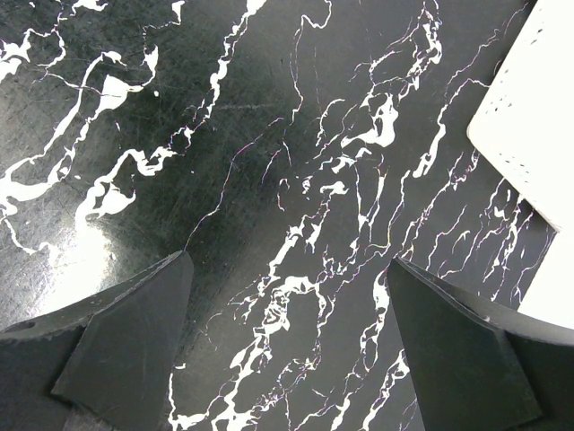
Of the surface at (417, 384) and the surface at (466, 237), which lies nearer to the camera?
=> surface at (417, 384)
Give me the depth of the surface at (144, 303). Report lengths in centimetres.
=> 10.4
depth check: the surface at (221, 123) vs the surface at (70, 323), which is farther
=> surface at (221, 123)
